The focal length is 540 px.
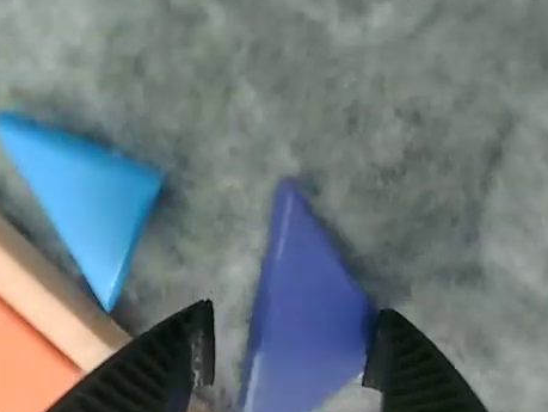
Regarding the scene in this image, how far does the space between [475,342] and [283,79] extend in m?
0.075

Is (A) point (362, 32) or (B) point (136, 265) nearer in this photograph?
(A) point (362, 32)

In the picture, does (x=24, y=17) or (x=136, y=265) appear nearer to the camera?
(x=24, y=17)

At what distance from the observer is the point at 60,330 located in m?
0.119

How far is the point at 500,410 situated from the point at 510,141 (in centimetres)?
6.7

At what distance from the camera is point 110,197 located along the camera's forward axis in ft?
0.358

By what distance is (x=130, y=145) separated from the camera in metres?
0.112

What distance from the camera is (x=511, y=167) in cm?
11.2

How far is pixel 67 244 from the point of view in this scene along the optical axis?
11.4 cm

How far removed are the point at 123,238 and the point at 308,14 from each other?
0.189 feet

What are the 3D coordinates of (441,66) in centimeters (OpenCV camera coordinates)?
(3.1, -2.6, 10.6)

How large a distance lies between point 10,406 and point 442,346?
0.347 ft

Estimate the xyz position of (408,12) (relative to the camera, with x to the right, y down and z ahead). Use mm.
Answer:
(24, -35, 102)

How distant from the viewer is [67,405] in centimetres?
8.6

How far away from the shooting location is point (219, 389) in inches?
5.38

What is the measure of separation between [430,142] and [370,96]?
0.015 metres

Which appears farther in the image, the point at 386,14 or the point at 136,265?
the point at 136,265

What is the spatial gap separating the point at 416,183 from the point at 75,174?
69 mm

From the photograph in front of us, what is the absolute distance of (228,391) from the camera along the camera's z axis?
13.7 cm

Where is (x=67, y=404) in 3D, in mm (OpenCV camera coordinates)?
(-34, 33, 87)

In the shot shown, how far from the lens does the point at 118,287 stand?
0.389 feet
